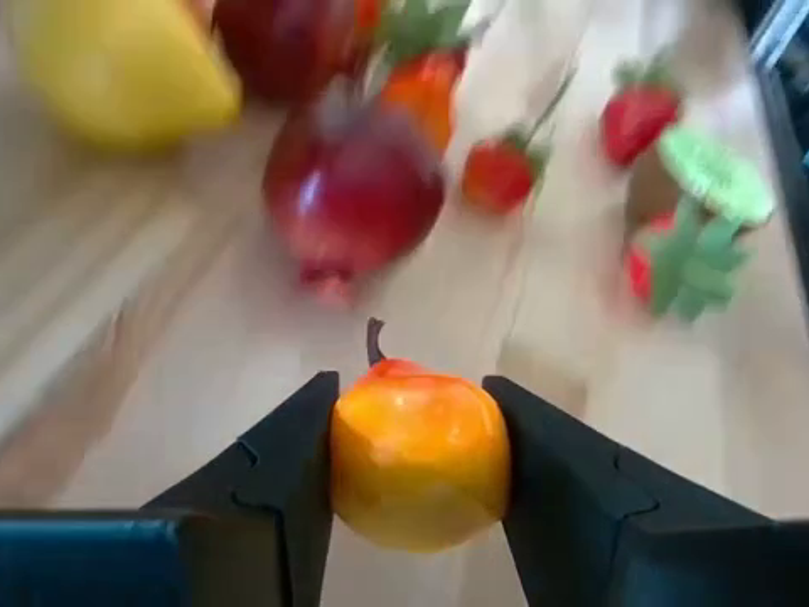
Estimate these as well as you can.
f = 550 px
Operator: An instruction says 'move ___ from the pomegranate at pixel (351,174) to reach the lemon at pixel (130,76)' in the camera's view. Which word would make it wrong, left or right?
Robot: right
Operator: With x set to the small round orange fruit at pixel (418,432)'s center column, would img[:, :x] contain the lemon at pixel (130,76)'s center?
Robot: yes
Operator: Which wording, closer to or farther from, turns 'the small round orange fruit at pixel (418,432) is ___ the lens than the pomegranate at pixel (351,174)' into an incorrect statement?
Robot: farther from
